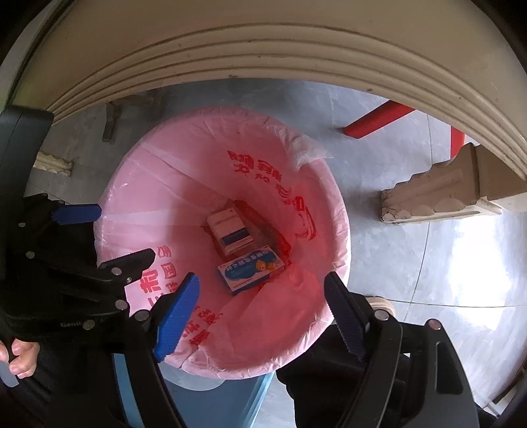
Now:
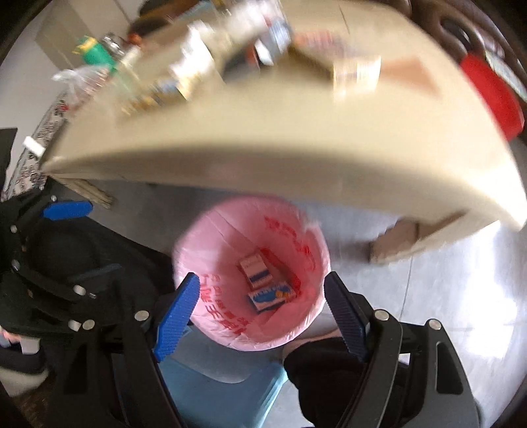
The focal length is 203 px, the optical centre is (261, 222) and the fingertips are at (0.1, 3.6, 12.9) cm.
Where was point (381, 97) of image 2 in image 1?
out of view
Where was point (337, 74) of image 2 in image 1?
out of view
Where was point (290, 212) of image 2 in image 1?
[268, 136]
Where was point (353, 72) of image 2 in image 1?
out of view
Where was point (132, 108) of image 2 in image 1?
out of view
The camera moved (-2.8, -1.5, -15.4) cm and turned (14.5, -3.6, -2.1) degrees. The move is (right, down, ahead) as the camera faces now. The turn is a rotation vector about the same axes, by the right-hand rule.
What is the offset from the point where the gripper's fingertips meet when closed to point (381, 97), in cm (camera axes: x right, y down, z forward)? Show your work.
In image 1: out of view, so can't triangulate
Depth ≈ 12.7 cm
Right of the camera ≈ 10.3 cm
Down from the camera ≈ -10.8 cm
From the fingertips = (right, down, depth) − fingertips = (10.3, -10.8, 12.7) − (0.1, 3.6, 12.9) = (10.2, -14.4, -0.2) cm
Between the fingers? no
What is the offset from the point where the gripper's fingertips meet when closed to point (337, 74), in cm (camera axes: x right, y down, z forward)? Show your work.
In image 1: out of view, so can't triangulate
Depth ≈ 13.0 cm
Right of the camera ≈ 6.5 cm
Down from the camera ≈ -12.6 cm
From the fingertips = (right, down, depth) − fingertips = (6.5, -12.6, 13.0) − (0.1, 3.6, 12.9) = (6.4, -16.2, 0.1) cm
Between the fingers? no
